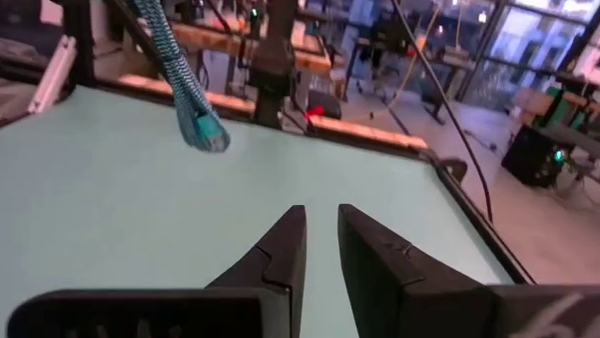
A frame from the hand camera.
Prompt: What is the depth value of the surface at (117, 127)? Give it in m. Reply in plain English.
Response: The surface at (117, 127) has a depth from the camera of 0.54 m.

Prompt: What distance separates the surface at (31, 237) from the surface at (516, 145)? Give it in m. Reply in plain English.
Response: The distance of the surface at (31, 237) from the surface at (516, 145) is about 3.83 m.

Prompt: The surface at (555, 214) and the surface at (115, 131): distance? Give it in m. Reply in plain English.
Response: A straight line from the surface at (555, 214) to the surface at (115, 131) would be 3.21 m long.

Prompt: camera to the surface at (31, 237) distance pls
Give it in m. Reply in plain English.
Response: The range from the camera to the surface at (31, 237) is 0.31 m.

Prompt: Using depth, how far is the surface at (562, 242) from the surface at (117, 127)? Give it in m. Reply in plain English.
Response: The surface at (117, 127) lies at a distance from the surface at (562, 242) of about 2.81 m.

Prompt: Figure out whether the surface at (516, 145) or the surface at (555, 214) is nearer the camera. Reply in plain English.
Response: Of the surface at (516, 145) and the surface at (555, 214), the one nearer the lens is the surface at (555, 214).

